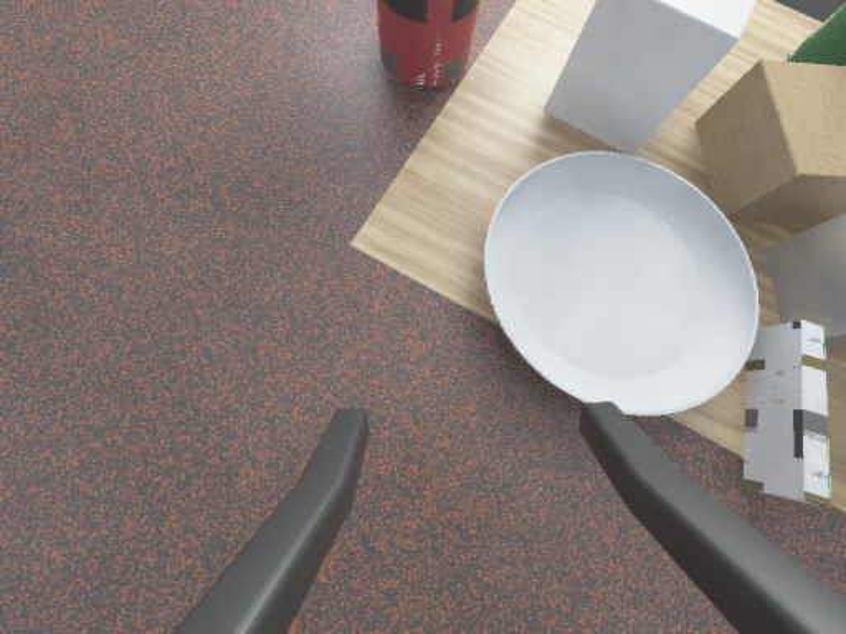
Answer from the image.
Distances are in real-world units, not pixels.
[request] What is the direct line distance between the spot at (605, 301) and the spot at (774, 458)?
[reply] 11.4 centimeters.
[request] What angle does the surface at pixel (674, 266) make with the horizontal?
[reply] 0°.
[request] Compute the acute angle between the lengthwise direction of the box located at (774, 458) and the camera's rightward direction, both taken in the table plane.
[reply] 74°.
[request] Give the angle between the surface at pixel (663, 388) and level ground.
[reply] 26°.
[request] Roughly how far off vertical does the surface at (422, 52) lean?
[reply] 0°.
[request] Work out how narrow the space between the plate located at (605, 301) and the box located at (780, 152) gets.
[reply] 1.9 centimeters.
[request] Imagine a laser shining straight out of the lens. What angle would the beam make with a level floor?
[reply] 74°.
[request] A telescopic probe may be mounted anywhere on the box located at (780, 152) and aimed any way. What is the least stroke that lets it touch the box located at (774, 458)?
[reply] 7.8 centimeters.
